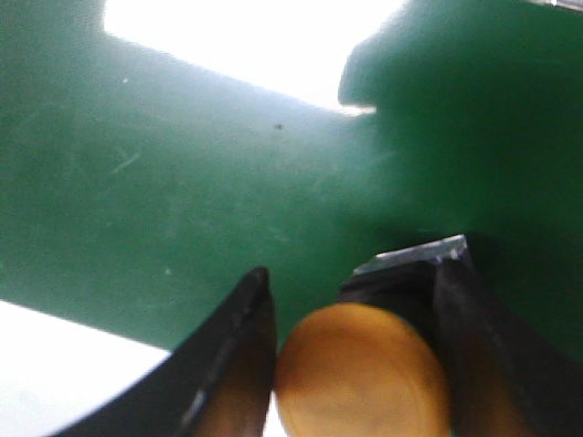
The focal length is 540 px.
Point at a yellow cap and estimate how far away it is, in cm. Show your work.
Pixel: (359, 375)
Edge pixels: (276, 370), (442, 370)
Apparent size = 442 - 276 = 166 px
Real size ≈ 3.1 cm
Depth = focal length × real size / apparent size = 540 × 3.1 / 166 = 10.1 cm
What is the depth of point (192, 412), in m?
0.066
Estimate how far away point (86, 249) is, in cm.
19.3
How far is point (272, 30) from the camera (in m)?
0.178
